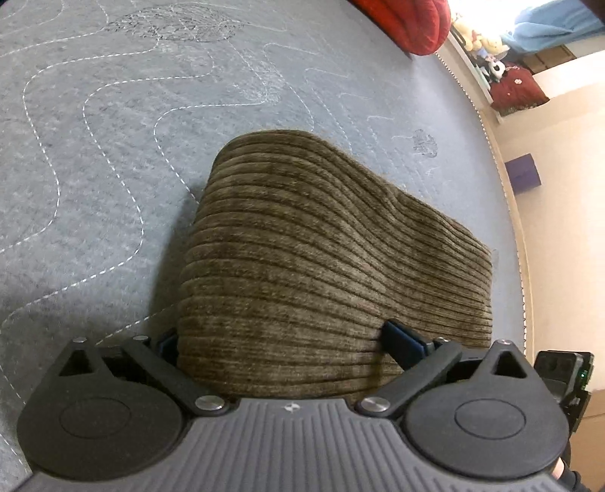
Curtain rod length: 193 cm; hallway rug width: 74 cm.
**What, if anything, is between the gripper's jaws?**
A brown, ribbed fabric item that looks like a folded cloth or a cushion is between the jaws.

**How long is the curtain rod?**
The curtain rod is 193 cm long.

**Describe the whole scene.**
A black and grey gripper is at the bottom of the view, with a brown ribbed fabric item in front of it on a grey quilted surface with wavy stitching. A red fabric item lies near the top edge of that surface. Past its right edge are a pale floor or wall area, a small purple object, and a cluster of items that includes something light blue and something dark red.

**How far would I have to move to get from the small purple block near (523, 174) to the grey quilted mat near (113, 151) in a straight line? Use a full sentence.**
The segment joining the small purple block near (523, 174) and the grey quilted mat near (113, 151) has a length of 180.6 centimeters.

